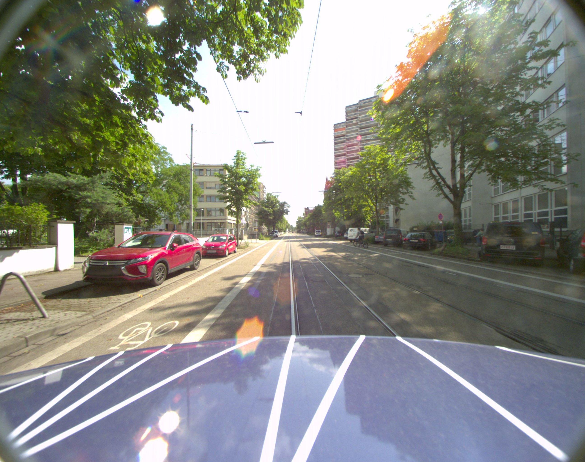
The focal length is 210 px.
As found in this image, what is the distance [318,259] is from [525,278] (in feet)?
26.3

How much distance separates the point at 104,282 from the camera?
5.25 meters

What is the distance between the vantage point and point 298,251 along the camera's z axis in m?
16.4

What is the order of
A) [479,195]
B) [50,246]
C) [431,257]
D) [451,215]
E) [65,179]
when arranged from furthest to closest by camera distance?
[451,215]
[479,195]
[65,179]
[431,257]
[50,246]

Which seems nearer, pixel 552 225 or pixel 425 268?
pixel 425 268

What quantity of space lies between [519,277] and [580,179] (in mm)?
12520

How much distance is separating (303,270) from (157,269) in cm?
522

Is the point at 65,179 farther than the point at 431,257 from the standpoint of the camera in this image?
Yes

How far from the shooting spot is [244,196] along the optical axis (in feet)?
58.9

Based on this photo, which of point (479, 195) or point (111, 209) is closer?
point (111, 209)

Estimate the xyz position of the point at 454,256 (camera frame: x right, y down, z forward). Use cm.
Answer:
(901, 130, 1149)

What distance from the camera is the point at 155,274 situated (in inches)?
241

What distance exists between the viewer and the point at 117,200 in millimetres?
17383

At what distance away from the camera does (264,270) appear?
889 cm

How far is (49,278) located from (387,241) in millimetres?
20945

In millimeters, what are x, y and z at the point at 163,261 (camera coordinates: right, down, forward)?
(-4093, 876, 6455)

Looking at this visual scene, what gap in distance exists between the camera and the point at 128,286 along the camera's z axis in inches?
213

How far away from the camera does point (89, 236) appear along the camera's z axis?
13.0 m

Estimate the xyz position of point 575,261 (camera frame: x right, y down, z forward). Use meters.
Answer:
(8.71, 0.88, 6.35)

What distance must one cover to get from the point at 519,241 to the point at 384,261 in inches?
206

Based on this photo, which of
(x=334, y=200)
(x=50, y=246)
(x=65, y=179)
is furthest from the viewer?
(x=334, y=200)

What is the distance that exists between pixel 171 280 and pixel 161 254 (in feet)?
5.28

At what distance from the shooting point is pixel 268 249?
19.0 metres
